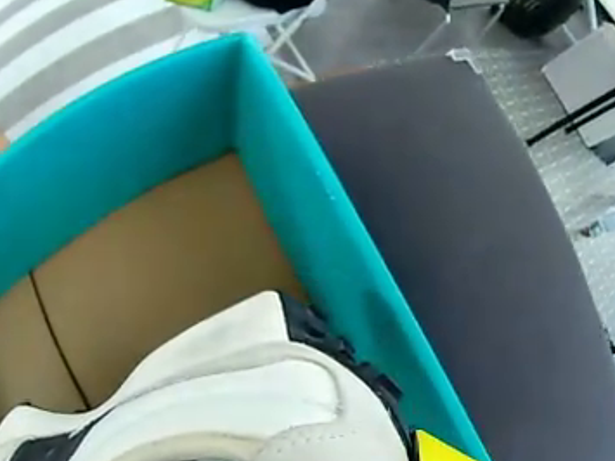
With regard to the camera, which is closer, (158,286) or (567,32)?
(158,286)

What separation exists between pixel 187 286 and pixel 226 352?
179 mm

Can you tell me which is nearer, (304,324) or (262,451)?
(262,451)

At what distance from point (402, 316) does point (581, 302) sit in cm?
34.5

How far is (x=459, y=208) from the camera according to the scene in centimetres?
34.4

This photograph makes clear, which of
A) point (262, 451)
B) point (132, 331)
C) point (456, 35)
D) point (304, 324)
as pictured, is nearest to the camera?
point (262, 451)

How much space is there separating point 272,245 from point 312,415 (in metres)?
0.216

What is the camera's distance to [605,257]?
132.5 centimetres

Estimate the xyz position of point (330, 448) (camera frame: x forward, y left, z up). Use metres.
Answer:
(0.071, -0.003, -0.048)

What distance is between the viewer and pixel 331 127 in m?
0.341

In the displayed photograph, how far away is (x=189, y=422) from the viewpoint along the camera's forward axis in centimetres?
7.9

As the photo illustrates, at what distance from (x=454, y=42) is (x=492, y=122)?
1.427 meters

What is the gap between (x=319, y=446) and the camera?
0.071 metres

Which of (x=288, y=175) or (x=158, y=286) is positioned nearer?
(x=288, y=175)

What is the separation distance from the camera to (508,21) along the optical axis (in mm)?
1614

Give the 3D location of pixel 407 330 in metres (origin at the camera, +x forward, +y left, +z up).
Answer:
(0.158, -0.046, -0.046)

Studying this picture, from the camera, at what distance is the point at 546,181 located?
138.0 cm

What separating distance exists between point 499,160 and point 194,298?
34.7 cm

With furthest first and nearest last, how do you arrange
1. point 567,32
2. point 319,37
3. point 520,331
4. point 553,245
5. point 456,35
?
1. point 567,32
2. point 456,35
3. point 319,37
4. point 553,245
5. point 520,331

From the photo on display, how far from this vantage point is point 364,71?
368 millimetres

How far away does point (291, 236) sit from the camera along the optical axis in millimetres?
257

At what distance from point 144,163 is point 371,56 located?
1.335 meters

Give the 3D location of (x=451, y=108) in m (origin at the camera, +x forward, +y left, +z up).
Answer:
(0.378, -0.154, 0.145)
